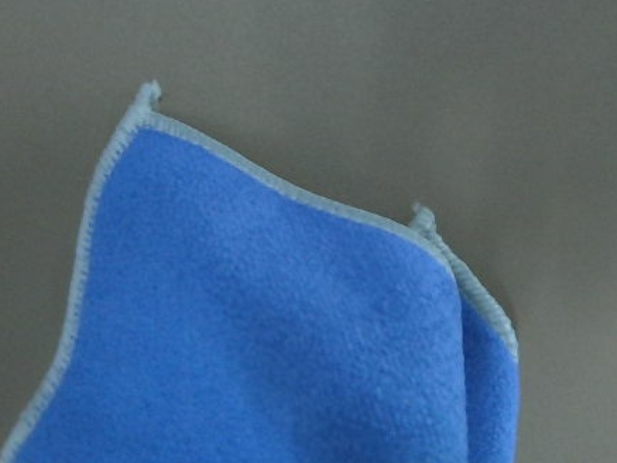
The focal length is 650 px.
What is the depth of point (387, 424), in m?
0.16
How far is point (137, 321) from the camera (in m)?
0.19
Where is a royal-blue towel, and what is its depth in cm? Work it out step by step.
Pixel: (287, 359)
Opposite edges: (70, 299), (516, 448)
Apparent size = sqrt((516 - 70)**2 + (448 - 299)**2) = 470 px
Actual size ~ 13.9 cm
Distance from the camera = focal length * actual size / apparent size = 650 * 13.9 / 470 = 19.2 cm
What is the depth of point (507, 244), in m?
0.20
